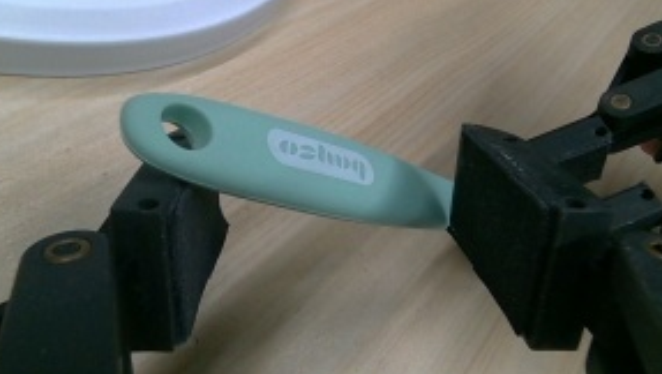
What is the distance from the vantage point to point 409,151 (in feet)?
0.560

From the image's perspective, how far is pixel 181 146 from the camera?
7.9 centimetres

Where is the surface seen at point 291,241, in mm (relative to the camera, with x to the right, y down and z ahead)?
(-10, 14, 132)

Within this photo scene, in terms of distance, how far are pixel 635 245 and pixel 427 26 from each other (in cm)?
16.2

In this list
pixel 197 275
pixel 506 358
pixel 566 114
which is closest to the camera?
pixel 197 275

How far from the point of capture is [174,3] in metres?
0.135

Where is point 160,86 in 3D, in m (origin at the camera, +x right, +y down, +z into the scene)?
(-0.047, -0.027, 0.133)

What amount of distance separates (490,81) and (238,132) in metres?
0.164

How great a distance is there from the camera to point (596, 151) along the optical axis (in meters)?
0.131

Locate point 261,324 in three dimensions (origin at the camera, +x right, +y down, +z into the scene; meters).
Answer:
(-0.016, 0.032, 0.117)

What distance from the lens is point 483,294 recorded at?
0.514ft

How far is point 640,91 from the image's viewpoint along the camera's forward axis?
13.3 centimetres

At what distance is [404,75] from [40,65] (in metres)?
0.124

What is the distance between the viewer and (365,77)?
0.582ft

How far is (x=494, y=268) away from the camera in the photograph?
0.301 feet

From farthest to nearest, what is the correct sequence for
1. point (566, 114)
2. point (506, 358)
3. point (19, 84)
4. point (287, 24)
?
point (566, 114) → point (287, 24) → point (506, 358) → point (19, 84)

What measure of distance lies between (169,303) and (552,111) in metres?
0.207

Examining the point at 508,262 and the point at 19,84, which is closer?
the point at 508,262

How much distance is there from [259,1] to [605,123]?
4.10 inches

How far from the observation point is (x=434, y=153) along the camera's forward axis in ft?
0.581

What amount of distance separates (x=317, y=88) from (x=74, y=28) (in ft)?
0.245

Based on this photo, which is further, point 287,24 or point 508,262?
point 287,24

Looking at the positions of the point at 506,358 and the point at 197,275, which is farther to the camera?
the point at 506,358
